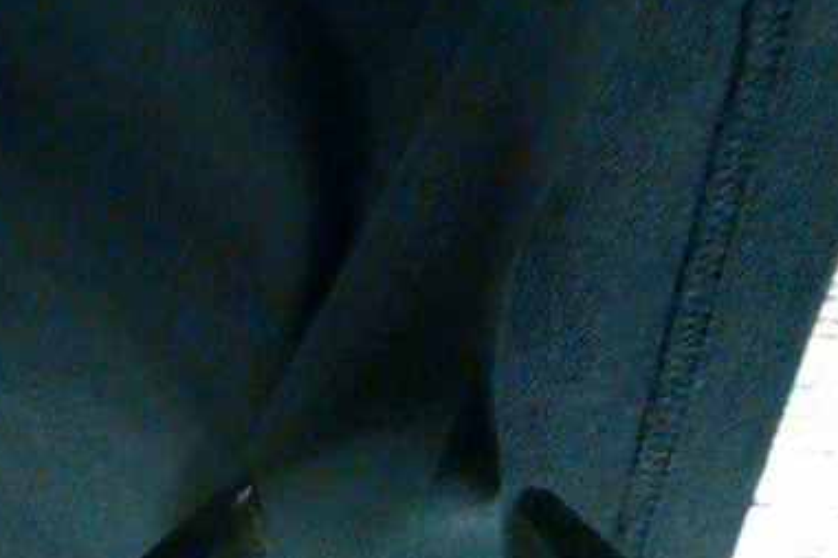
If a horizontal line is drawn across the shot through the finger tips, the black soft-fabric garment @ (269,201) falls above it.
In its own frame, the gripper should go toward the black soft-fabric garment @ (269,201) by 1.7cm to the left and 3.5cm up.
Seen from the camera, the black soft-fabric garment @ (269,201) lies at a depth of 10.8cm.
